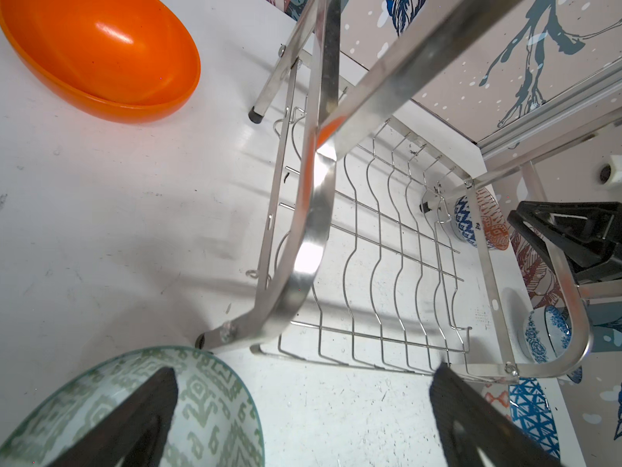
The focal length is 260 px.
<question>the orange bowl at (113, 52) relative to the jaws, all three axes please
[1] left by 150 mm / down by 111 mm / forward by 189 mm
[2] left by 150 mm / up by 111 mm / forward by 189 mm
[3] right by 150 mm / up by 111 mm / forward by 189 mm
[4] right by 150 mm / down by 111 mm / forward by 189 mm</question>
<answer>[2] left by 150 mm / up by 111 mm / forward by 189 mm</answer>
